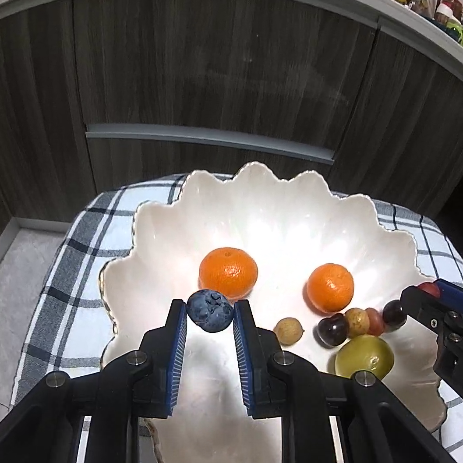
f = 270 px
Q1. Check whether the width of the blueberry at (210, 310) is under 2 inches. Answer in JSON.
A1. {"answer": true}

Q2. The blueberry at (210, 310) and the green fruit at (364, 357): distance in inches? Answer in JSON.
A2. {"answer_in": 5}

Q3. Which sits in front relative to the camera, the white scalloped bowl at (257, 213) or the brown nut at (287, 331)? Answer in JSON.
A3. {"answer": "brown nut"}

